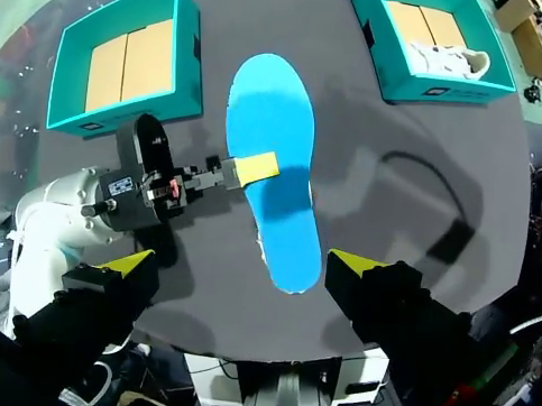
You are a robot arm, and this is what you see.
### How far does the camera sit from the insole at (273, 119) (metres)?
0.219 m.

### Compute the depth difference, the spot at (164, 300) minus the spot at (86, 120). Report lengths in metres.
0.156 m.

### How far does the camera sit from the spot at (175, 255) (metres)?
0.505 m.

### Does the spot at (172, 116) lie farther from the camera than the spot at (401, 37)? True or false?
True.

### distance from camera to the spot at (384, 81) (metres)?
0.412 m.

### Determine the distance from the spot at (164, 300) to the insole at (273, 119). Report lengths in metres.
0.519 m.

